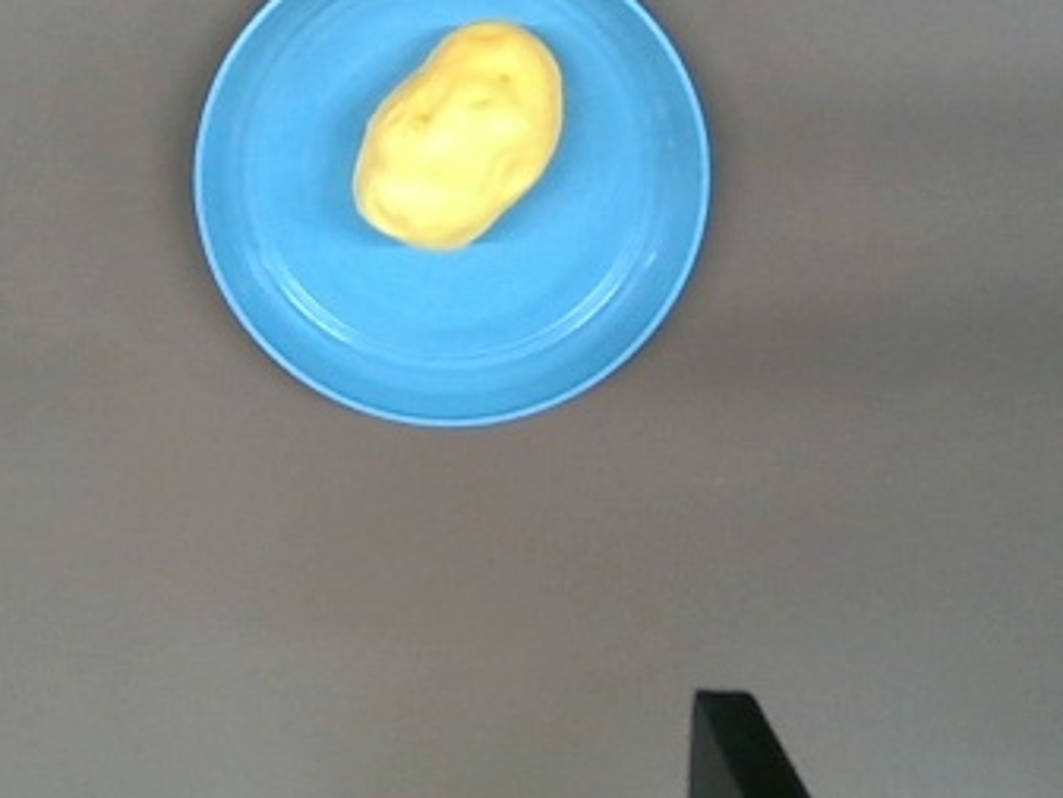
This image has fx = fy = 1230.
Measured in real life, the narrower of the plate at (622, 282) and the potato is the potato.
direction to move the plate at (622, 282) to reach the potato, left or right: left
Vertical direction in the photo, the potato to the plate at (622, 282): down.
